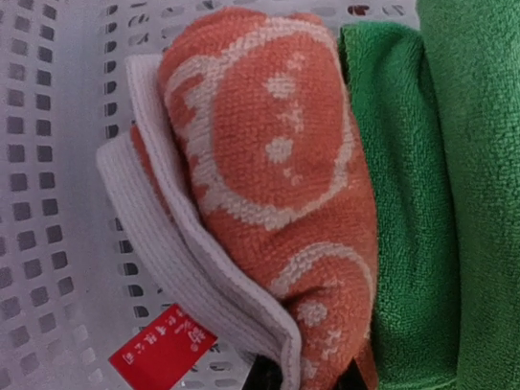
Q: lateral offset of the towel at x=416, y=321 from the end effector's fingertips. Report lengths in cm. Round it.

right: 4 cm

Ignoring left-right and up-down, how far ahead of the fingers along the tool axis is the towel at x=416, y=321? Report lengths in cm. Round it.

~1 cm

Q: how far are the fingertips from the cloth at x=264, y=126? Report lengths in cm. Round it.

~7 cm

